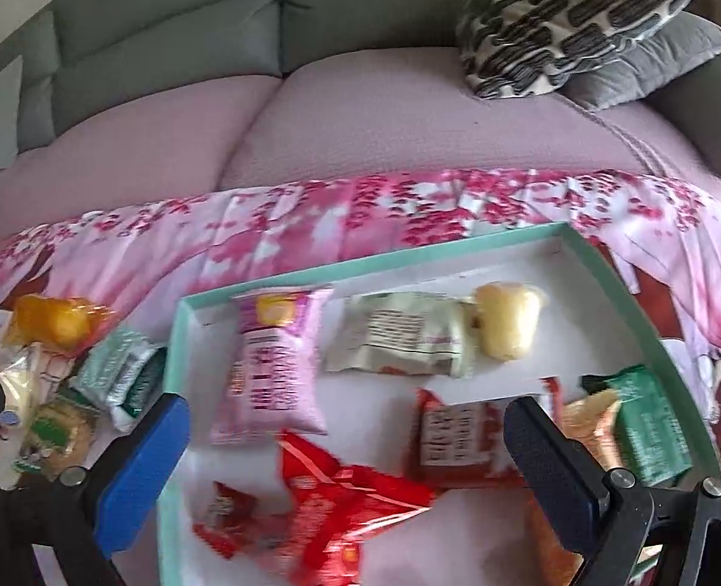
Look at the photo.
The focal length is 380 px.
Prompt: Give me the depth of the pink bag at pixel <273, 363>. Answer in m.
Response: Its depth is about 0.188 m.

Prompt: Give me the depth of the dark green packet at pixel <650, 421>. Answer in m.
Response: Its depth is about 0.149 m.

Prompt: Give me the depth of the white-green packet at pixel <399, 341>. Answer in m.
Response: Its depth is about 0.213 m.

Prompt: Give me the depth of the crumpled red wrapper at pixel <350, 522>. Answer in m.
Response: Its depth is about 0.126 m.

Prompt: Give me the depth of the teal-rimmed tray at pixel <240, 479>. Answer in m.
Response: Its depth is about 0.183 m.

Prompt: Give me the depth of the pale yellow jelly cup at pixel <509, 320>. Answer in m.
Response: Its depth is about 0.203 m.

